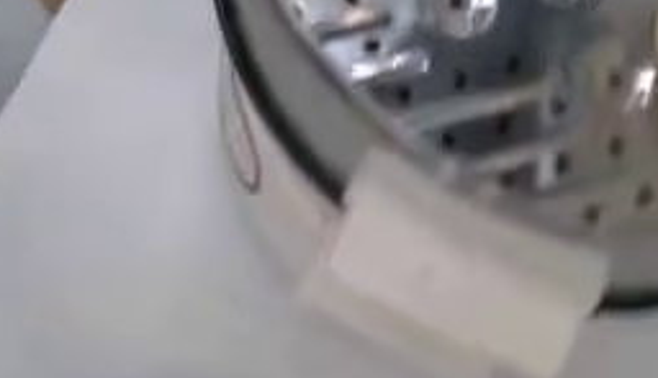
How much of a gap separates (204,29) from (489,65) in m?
0.22

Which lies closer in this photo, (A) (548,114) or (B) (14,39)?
(A) (548,114)

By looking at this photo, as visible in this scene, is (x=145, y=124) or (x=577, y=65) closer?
(x=577, y=65)

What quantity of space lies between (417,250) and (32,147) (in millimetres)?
278

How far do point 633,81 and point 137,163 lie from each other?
10.23 inches

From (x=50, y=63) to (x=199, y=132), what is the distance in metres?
0.09

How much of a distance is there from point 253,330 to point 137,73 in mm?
162

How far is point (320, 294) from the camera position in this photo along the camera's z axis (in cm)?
32.5

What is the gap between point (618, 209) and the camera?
1.094ft

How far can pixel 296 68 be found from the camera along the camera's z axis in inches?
11.00

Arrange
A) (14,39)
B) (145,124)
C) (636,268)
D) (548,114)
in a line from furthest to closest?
(14,39) > (145,124) > (548,114) > (636,268)

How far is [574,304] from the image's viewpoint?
0.27 metres

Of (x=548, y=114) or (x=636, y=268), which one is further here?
(x=548, y=114)

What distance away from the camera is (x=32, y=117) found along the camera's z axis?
0.47 meters

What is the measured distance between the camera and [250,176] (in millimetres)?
428

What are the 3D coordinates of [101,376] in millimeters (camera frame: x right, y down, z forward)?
(-117, 96, 425)

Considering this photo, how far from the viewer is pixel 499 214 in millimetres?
255

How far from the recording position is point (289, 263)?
0.46 m

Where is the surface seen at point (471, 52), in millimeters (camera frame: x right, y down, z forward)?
(57, -53, 349)

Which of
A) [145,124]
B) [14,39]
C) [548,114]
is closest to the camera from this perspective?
[548,114]

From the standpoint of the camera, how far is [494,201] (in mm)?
252

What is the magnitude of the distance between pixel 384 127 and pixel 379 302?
5.4cm

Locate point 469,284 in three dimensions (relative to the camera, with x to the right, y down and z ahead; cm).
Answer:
(4.4, 3.0, 26.6)
